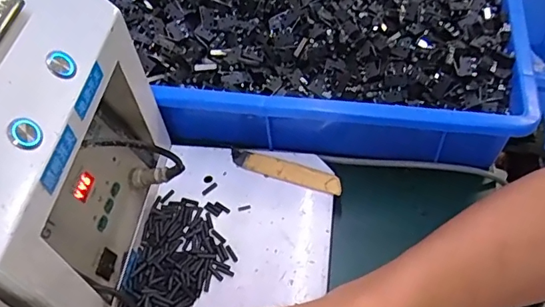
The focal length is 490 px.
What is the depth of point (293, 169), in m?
0.425
